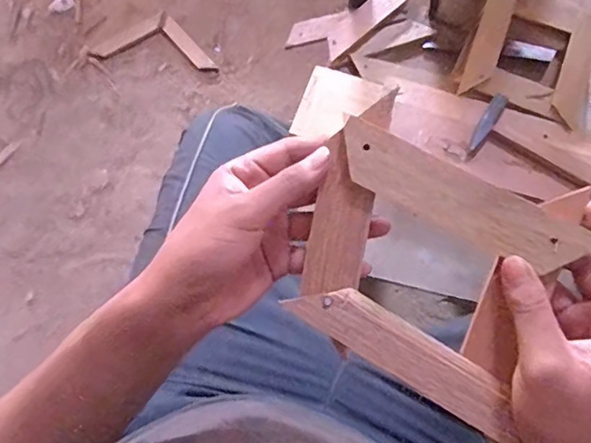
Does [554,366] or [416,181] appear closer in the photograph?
[554,366]

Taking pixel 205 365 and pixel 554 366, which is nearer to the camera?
pixel 554 366

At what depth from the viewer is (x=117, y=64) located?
125.9 centimetres

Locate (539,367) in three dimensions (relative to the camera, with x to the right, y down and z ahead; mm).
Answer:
(131, 77, 269)

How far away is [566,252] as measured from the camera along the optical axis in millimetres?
288

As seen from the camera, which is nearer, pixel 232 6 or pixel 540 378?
pixel 540 378

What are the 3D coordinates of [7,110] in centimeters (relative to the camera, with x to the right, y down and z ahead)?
(-65.3, -25.9, 125.8)

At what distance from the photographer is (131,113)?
1.223 m

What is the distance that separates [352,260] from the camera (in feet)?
1.061

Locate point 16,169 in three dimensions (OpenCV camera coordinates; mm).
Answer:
(-609, -119, 1217)

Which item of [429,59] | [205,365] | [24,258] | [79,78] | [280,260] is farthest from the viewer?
[79,78]

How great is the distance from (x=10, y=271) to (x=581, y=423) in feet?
3.751

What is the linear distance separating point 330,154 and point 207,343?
0.820 ft

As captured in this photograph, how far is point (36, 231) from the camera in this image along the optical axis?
1161 mm

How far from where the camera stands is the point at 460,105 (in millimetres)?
643

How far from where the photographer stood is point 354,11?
732mm

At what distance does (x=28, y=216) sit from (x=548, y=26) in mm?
1063

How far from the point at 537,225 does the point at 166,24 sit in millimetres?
1146

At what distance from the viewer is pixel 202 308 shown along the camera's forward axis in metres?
0.318

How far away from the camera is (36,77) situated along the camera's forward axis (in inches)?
50.08

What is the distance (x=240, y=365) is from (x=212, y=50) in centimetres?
93.6

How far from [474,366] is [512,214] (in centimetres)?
9.4

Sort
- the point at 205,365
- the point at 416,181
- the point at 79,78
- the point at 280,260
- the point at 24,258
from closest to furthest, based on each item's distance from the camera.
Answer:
the point at 416,181 < the point at 280,260 < the point at 205,365 < the point at 24,258 < the point at 79,78
